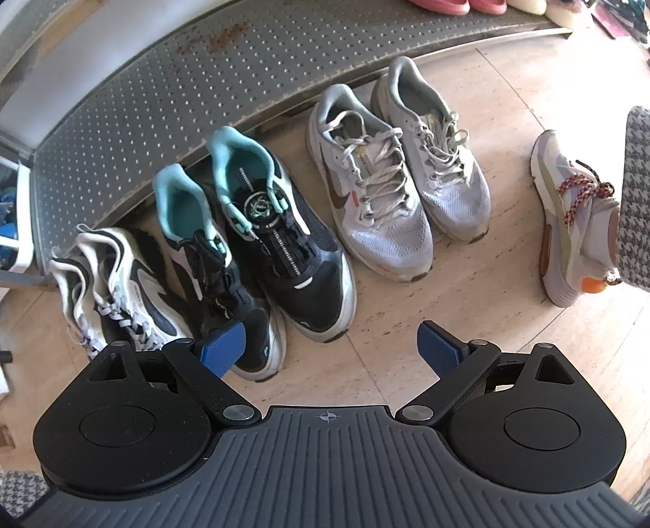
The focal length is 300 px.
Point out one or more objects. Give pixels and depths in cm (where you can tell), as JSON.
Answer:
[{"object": "houndstooth trouser leg", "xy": [636, 195]}, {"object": "beige tiled floor", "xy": [487, 284], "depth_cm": 36.9}]

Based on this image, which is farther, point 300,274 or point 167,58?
point 167,58

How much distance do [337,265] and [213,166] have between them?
17.7 cm

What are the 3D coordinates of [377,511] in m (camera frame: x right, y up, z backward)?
(0.007, -0.041, -0.035)

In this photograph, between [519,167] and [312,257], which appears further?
[519,167]

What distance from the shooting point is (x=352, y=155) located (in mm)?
315

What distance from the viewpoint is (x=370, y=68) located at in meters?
0.36

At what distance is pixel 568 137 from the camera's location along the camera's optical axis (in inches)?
15.61

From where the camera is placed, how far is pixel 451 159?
328 mm

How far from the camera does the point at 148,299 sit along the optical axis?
318 millimetres

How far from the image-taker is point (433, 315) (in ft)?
1.20

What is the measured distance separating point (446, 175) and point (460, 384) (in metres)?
0.32

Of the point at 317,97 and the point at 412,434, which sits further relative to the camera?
the point at 317,97

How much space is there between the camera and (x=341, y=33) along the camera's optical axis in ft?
1.22

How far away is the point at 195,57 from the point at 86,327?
42.9 cm

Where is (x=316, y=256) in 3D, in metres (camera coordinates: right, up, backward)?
(-0.015, 0.000, -0.321)

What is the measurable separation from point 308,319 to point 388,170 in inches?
7.10

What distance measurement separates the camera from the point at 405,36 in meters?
0.37
